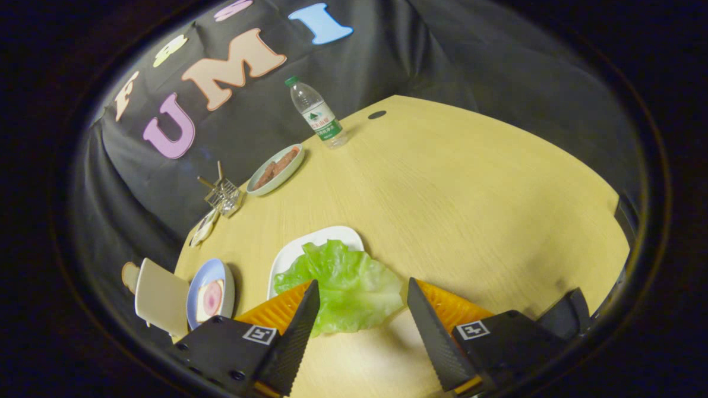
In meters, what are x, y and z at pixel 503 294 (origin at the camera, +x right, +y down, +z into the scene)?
(0.112, 0.082, 0.097)

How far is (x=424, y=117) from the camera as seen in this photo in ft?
1.190

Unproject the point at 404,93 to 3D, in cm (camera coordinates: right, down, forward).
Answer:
(20.6, -51.9, 69.5)

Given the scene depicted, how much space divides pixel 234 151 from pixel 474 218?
0.899 m

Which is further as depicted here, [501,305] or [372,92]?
[372,92]

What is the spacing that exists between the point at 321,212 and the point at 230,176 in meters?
0.738

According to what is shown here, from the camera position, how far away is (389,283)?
5.95 inches

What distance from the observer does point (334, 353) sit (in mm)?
126

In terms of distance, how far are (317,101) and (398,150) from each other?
0.812 ft

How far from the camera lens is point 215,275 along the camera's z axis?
1.022 feet

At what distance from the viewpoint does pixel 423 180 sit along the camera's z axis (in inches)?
9.20

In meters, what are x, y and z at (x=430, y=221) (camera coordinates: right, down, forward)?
(0.078, 0.026, 0.186)

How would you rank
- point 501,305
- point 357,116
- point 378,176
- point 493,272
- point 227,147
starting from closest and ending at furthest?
1. point 501,305
2. point 493,272
3. point 378,176
4. point 357,116
5. point 227,147

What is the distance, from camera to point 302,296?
113mm

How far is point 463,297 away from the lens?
0.377 feet

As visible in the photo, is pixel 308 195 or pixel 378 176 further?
pixel 308 195

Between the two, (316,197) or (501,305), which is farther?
(316,197)

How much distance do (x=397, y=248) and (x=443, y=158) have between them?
0.515 feet

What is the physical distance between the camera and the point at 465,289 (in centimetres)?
11.9

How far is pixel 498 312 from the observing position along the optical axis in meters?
0.089

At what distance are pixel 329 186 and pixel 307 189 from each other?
5.9cm

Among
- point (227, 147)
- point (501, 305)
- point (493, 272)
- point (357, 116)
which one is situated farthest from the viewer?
point (227, 147)

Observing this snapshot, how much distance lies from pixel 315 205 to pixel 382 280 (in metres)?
0.204
